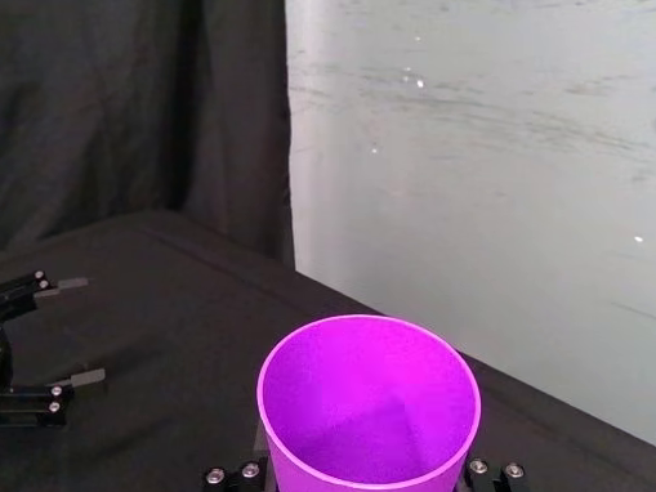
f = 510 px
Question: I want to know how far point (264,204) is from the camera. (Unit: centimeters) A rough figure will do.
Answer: 85 cm or so.

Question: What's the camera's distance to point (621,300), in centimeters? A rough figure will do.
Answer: Estimated at 60 cm.

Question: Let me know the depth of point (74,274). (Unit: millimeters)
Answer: Depth: 622 mm.

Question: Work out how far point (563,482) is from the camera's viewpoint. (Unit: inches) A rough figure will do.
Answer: Looks like 13 in.

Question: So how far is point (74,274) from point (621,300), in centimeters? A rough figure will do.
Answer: Roughly 67 cm.

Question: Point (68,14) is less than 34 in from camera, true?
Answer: Yes

